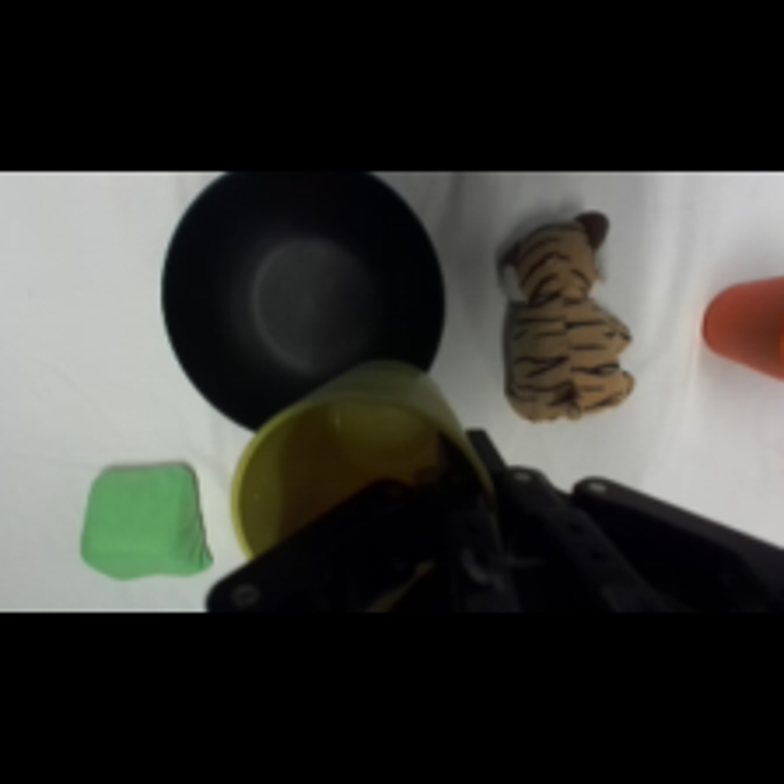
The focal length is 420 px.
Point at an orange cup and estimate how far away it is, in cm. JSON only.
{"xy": [743, 323], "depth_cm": 29.0}
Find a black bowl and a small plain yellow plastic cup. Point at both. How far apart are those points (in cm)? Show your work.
Black bowl: at (278, 285), depth ≈ 31.8 cm
Small plain yellow plastic cup: at (379, 421), depth ≈ 19.7 cm
Offset across the image ≈ 12.5 cm
Depth offset = 31.8 - 19.7 = 12.1 cm
Distance = √(offset across the image² + depth offset²) = √(12.5² + 12.1²) = 17.4 cm
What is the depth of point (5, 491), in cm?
35.7
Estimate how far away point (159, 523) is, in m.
0.324
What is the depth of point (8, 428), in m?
0.345
